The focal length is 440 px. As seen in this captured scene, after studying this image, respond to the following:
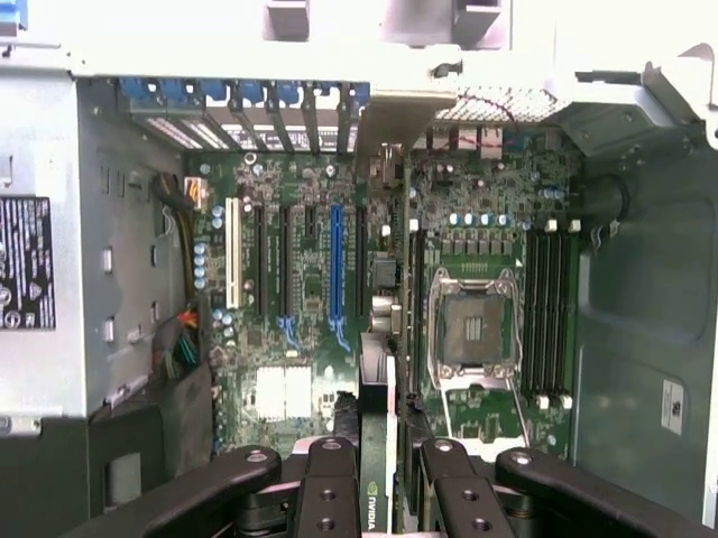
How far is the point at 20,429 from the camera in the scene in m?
0.213

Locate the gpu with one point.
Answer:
(376, 498)

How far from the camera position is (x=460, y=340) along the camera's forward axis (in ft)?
1.220

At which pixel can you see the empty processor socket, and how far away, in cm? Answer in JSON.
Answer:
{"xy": [471, 325], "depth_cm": 37.2}

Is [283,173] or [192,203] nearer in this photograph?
[192,203]

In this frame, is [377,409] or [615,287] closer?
[377,409]

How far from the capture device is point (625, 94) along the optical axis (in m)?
0.232

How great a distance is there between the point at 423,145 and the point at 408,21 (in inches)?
4.48

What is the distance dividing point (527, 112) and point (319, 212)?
17.0cm

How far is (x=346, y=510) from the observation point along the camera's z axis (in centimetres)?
7.8

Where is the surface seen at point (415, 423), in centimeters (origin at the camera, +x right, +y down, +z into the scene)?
(1.7, 4.4, 13.0)

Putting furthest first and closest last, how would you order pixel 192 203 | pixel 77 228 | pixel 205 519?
pixel 192 203, pixel 77 228, pixel 205 519

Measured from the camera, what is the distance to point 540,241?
0.369 metres

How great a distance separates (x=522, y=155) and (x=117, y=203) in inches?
11.92

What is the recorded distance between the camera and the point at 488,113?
1.002 ft

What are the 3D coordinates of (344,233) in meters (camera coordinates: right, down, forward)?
(-0.011, -0.033, 0.361)

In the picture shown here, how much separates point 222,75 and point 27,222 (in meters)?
0.116

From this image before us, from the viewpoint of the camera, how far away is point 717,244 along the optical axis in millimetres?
230

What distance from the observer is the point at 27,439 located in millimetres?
214
